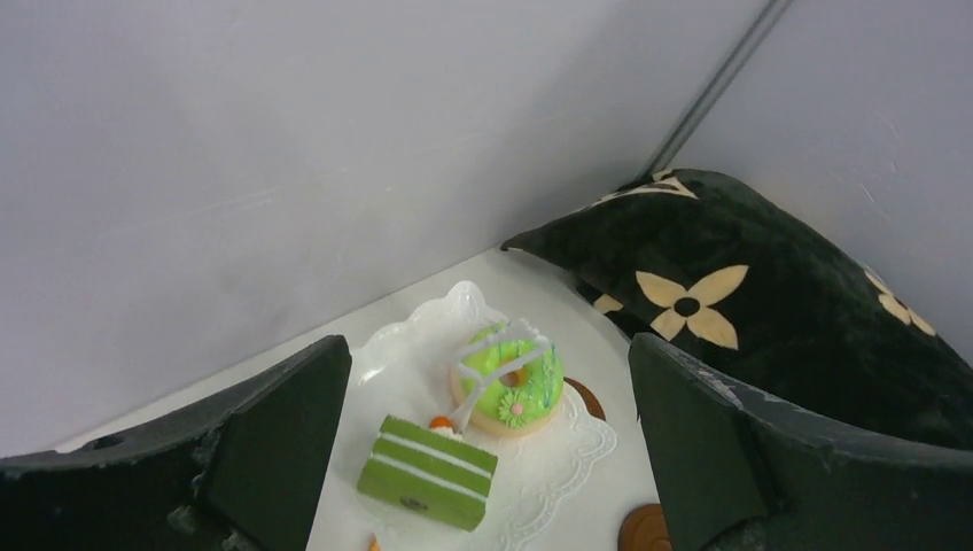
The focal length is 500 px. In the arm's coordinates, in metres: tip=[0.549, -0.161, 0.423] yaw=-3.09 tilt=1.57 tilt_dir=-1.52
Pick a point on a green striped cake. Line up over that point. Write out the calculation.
Green striped cake: pixel (427, 473)
Going straight down, the gripper lands at: (420, 475)
Offset right in the image ≈ 0.004 m
Offset up in the image ≈ 0.001 m
Image right, in the arm's axes = (cos(yaw), sin(yaw)) = (cos(-3.09), sin(-3.09)) = (-0.999, -0.052)
Image up, in the arm's axes = (-sin(yaw), cos(yaw)) = (0.052, -0.999)
Move = offset right * image right + offset up * image up = 0.004 * (-0.999, -0.052) + 0.001 * (0.052, -0.999) = (-0.004, -0.001) m
Target = tip + move = (0.549, -0.161) + (-0.004, -0.001) = (0.545, -0.162) m
Distance to move = sqrt((-0.004)^2 + (-0.001)^2) = 0.004 m
Lined up before the move (within 0.02 m)? 0.004 < 0.02, so yes
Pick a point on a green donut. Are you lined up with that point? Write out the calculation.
Green donut: pixel (518, 404)
Going straight down, the gripper lands at: (420, 475)
Offset right in the image ≈ 0.052 m
Offset up in the image ≈ 0.042 m
Image right, in the arm's axes = (cos(yaw), sin(yaw)) = (cos(-3.09), sin(-3.09)) = (-0.999, -0.052)
Image up, in the arm's axes = (-sin(yaw), cos(yaw)) = (0.052, -0.999)
Move = offset right * image right + offset up * image up = 0.052 * (-0.999, -0.052) + 0.042 * (0.052, -0.999) = (-0.050, -0.045) m
Target = tip + move = (0.549, -0.161) + (-0.050, -0.045) = (0.499, -0.206) m
Distance to move = sqrt((-0.050)^2 + (-0.045)^2) = 0.067 m
Lined up (within 0.02 m)? 0.067 >= 0.02, so no
